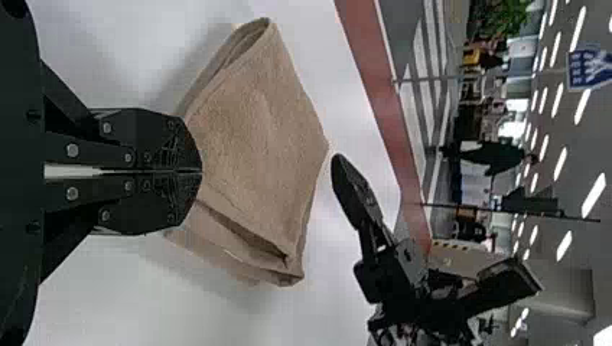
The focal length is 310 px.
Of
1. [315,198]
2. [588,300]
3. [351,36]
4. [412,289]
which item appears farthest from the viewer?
[588,300]

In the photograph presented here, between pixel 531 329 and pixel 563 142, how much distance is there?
3.998 m

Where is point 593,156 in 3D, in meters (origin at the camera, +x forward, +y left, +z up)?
(4.994, -4.642, 0.248)

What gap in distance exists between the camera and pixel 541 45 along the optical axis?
323.80 inches

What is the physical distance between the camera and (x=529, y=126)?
293.29 inches

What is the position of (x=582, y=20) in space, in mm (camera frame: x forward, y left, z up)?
(6331, -5634, 3084)

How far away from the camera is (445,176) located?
7152 millimetres

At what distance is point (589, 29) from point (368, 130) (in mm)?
8054

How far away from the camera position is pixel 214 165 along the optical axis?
0.865 ft

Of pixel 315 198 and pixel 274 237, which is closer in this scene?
pixel 274 237

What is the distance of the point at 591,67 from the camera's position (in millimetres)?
2375

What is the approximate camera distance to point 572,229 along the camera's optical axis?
5.534 meters

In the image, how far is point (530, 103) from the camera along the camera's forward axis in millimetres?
7473

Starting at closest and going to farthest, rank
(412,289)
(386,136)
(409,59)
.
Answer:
(412,289) < (386,136) < (409,59)

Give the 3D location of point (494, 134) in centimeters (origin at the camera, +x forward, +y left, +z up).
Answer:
(770.3, -466.7, 91.8)

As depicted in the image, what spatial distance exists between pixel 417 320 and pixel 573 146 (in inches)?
284.63

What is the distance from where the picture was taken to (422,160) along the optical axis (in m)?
4.996

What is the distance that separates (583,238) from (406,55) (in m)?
4.459

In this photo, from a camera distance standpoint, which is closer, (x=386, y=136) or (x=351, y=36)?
(x=351, y=36)

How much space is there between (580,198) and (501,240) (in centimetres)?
305.5

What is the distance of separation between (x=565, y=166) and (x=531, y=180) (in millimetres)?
1508

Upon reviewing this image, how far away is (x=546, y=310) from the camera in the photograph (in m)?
5.050

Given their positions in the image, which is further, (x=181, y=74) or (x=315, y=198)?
(x=315, y=198)
